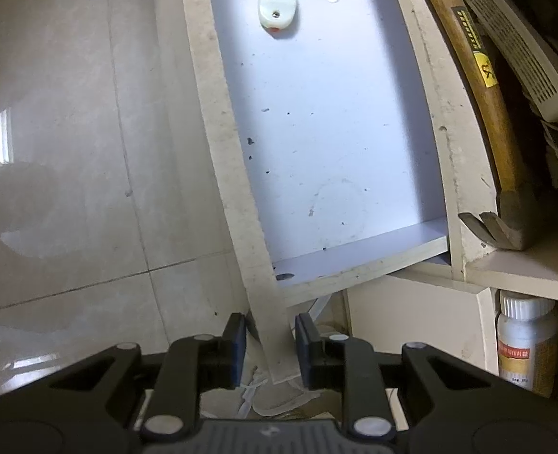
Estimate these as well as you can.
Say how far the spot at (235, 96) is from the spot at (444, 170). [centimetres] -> ~15.7 centimetres
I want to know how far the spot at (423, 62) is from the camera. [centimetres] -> Depth: 21.5 centimetres.
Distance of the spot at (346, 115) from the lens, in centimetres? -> Roughly 28.2 centimetres from the viewpoint.
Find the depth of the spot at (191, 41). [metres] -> 0.151 metres.
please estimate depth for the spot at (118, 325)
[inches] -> 12.0 inches.
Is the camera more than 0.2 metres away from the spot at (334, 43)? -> yes
